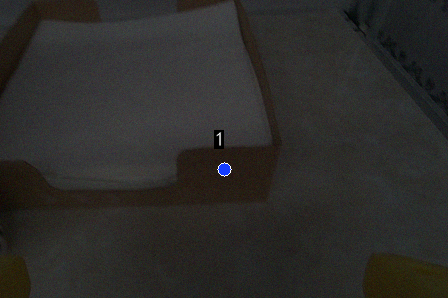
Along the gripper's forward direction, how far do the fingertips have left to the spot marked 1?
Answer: 0.114 metres
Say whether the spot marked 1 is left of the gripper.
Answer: no
